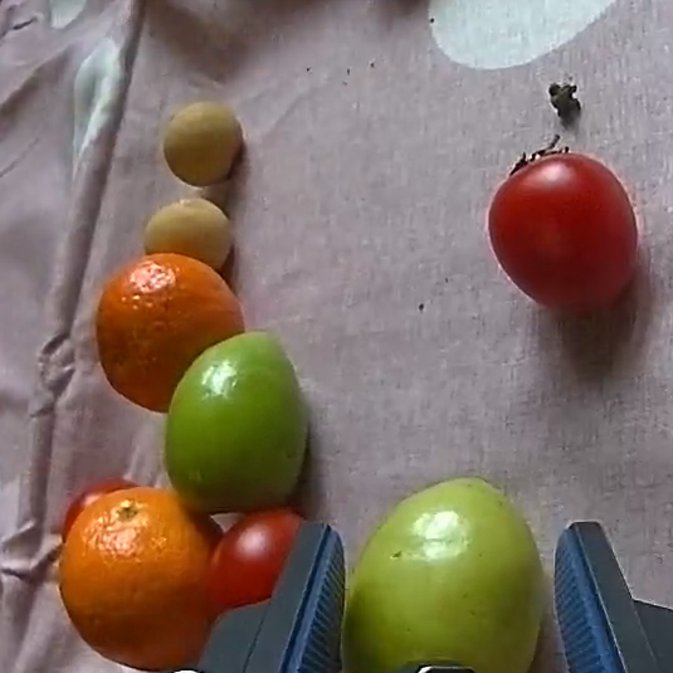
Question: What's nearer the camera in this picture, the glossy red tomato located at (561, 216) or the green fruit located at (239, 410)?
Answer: The glossy red tomato, by the look of it.

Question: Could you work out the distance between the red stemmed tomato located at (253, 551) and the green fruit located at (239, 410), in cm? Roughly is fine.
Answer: I'd say 3 centimetres.

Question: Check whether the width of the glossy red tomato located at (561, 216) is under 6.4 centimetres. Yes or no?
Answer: yes

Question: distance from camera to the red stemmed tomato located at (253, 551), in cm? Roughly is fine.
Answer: The camera is 16 centimetres from the red stemmed tomato located at (253, 551).

